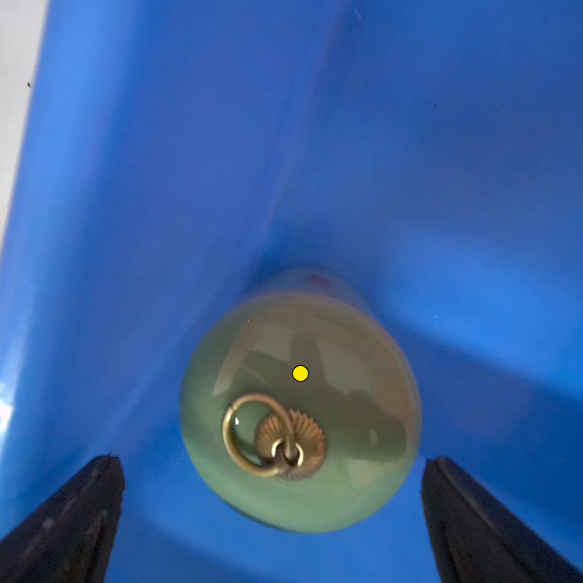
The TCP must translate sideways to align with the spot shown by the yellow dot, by 6 mm right.
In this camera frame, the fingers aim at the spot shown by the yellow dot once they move up.
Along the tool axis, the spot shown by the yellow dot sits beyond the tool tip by 13 mm.
